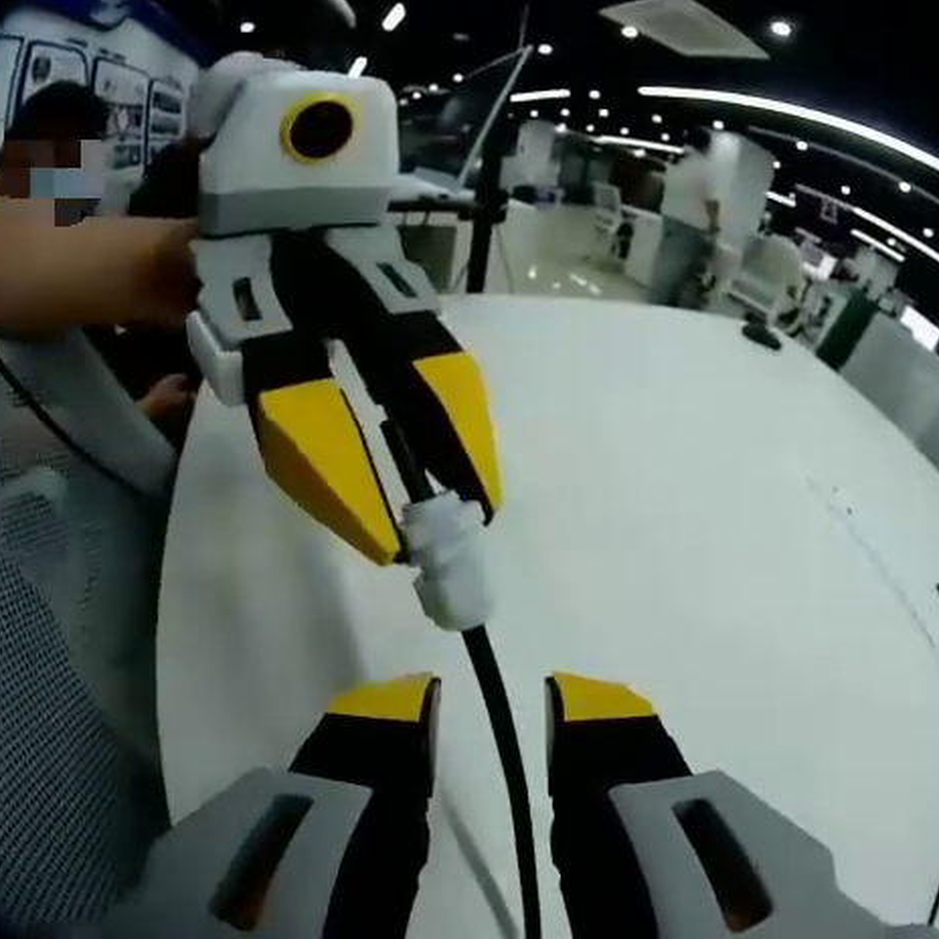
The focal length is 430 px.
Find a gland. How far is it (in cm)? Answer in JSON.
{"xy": [444, 555], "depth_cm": 9.3}
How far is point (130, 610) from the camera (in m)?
0.180
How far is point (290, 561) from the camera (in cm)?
23.0
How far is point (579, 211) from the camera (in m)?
4.532
